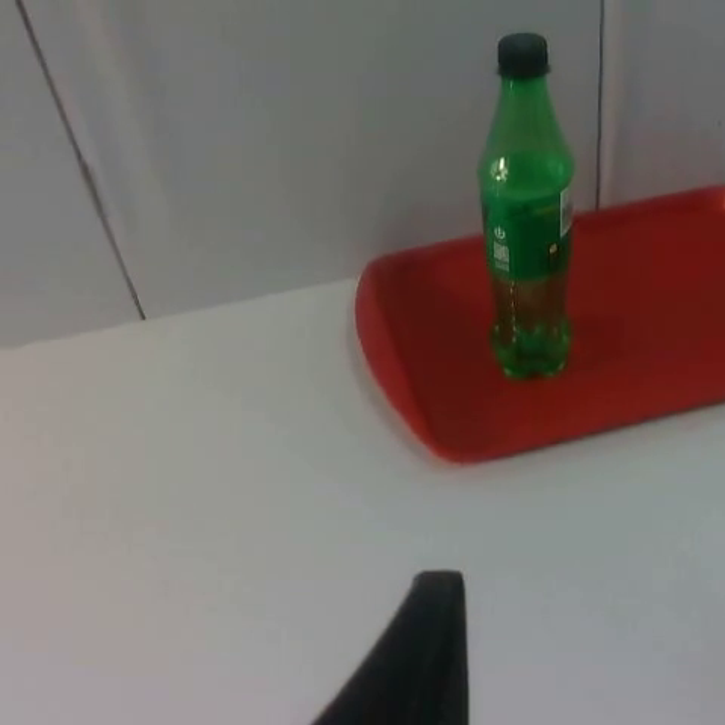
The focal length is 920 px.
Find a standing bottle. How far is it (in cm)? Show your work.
Pixel: (527, 227)
Edge pixels: (481, 205), (570, 205)
Apparent span = 570 − 481 = 89 px
Real span ≈ 5.7 cm
Distance = focal length × real span / apparent span = 920 × 5.7 / 89 = 58.9 cm
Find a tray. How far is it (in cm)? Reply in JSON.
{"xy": [710, 302], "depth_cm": 73.6}
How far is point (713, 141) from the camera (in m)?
0.813
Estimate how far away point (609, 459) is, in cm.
61.5
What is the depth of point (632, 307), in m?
0.736
